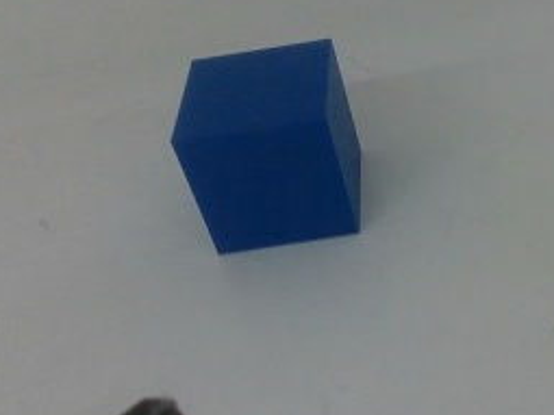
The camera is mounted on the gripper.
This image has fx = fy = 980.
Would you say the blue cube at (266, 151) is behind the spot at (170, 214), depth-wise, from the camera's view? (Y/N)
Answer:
N
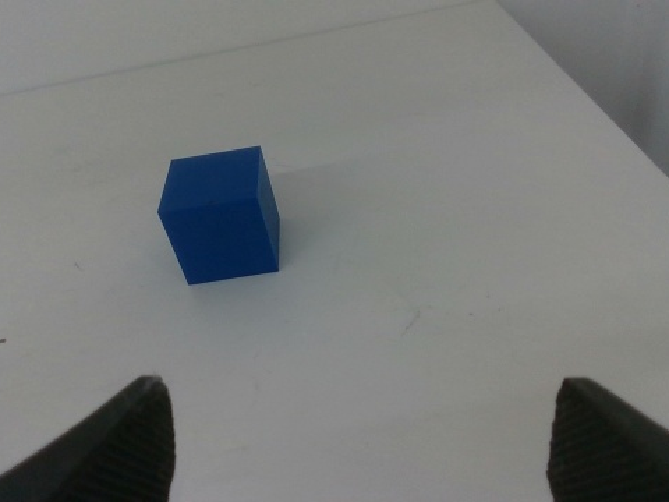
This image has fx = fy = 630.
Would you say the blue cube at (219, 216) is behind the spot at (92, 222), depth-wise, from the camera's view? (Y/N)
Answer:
N
